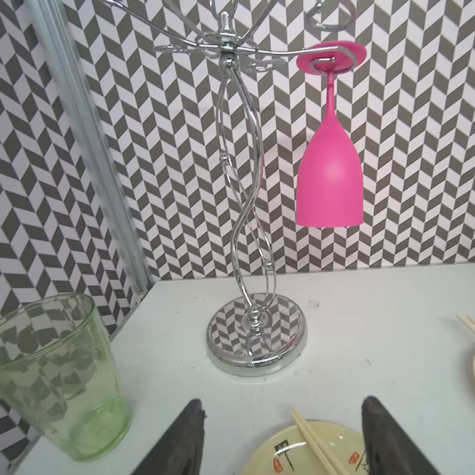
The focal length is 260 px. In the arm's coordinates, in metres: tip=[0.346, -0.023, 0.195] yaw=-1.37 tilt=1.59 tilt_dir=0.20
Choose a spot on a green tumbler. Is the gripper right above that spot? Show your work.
Green tumbler: at (52, 378)
Going straight down, the gripper lands: below the image
Gap right in the image: about -0.173 m
Gap up in the image: about 0.081 m
Image right, in the arm's axes = (cos(yaw), sin(yaw)) = (cos(-1.37), sin(-1.37)) = (0.199, -0.980)
Image up, in the arm's axes = (-sin(yaw), cos(yaw)) = (0.980, 0.199)
Move = gap right * image right + gap up * image up = -0.173 * (0.199, -0.980) + 0.081 * (0.980, 0.199) = (0.045, 0.186) m
Goal = tip + move = (0.346, -0.023) + (0.045, 0.186) = (0.391, 0.163) m
Length of the move = sqrt(0.045^2 + 0.186^2) = 0.191 m
Lined up (within 0.02 m)? 0.191 >= 0.02, so no
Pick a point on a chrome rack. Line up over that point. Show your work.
Chrome rack: at (255, 336)
Going straight down, the gripper lands: below the image
Gap right in the image: about -0.035 m
Gap up in the image: about 0.228 m
Image right, in the arm's axes = (cos(yaw), sin(yaw)) = (cos(-1.37), sin(-1.37)) = (0.199, -0.980)
Image up, in the arm's axes = (-sin(yaw), cos(yaw)) = (0.980, 0.199)
Move = gap right * image right + gap up * image up = -0.035 * (0.199, -0.980) + 0.228 * (0.980, 0.199) = (0.216, 0.080) m
Goal = tip + move = (0.346, -0.023) + (0.216, 0.080) = (0.562, 0.057) m
Length of the move = sqrt(0.216^2 + 0.080^2) = 0.230 m
Lined up before the move (within 0.02 m)? 0.230 >= 0.02, so no
